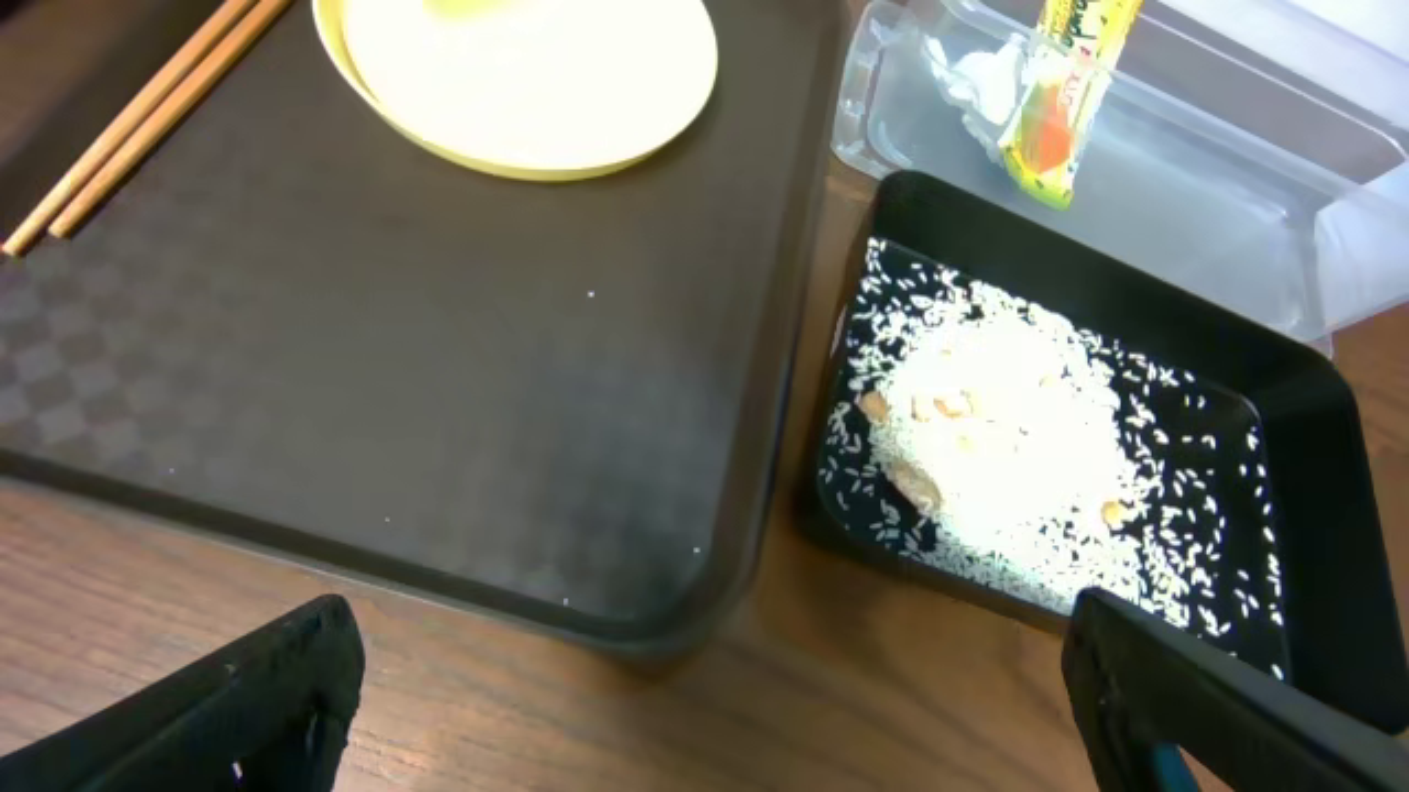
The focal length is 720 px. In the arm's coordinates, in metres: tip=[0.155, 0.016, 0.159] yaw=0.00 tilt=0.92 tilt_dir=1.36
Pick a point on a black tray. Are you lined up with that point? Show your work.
Black tray: pixel (412, 366)
Spot straight below the gripper: (568, 709)
Error right in the picture ≈ -0.071 m
Error up in the picture ≈ 0.120 m
Picture right, in the arm's axes = (cos(yaw), sin(yaw)) = (cos(0.00), sin(0.00)) = (1.000, 0.000)
Picture up, in the arm's axes = (-sin(yaw), cos(yaw)) = (0.000, 1.000)
Move = error right · picture right + error up · picture up = -0.071 · (1.000, 0.000) + 0.120 · (0.000, 1.000) = (-0.071, 0.120) m
Goal = tip + move = (0.155, 0.016) + (-0.071, 0.120) = (0.084, 0.136) m
Length of the move = √((-0.071)² + 0.120²) = 0.139 m
Lined up (within 0.02 m)? 0.139 ≥ 0.02, so no
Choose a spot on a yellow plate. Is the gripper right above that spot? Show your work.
Yellow plate: pixel (551, 113)
Spot straight below the gripper: (568, 709)
Error right in the picture ≈ -0.032 m
Error up in the picture ≈ 0.260 m
Picture right, in the arm's axes = (cos(yaw), sin(yaw)) = (cos(0.00), sin(0.00)) = (1.000, 0.000)
Picture up, in the arm's axes = (-sin(yaw), cos(yaw)) = (0.000, 1.000)
Move = error right · picture right + error up · picture up = -0.032 · (1.000, 0.000) + 0.260 · (0.000, 1.000) = (-0.032, 0.260) m
Goal = tip + move = (0.155, 0.016) + (-0.032, 0.260) = (0.123, 0.276) m
Length of the move = √((-0.032)² + 0.260²) = 0.262 m
Lined up (within 0.02 m)? 0.262 ≥ 0.02, so no
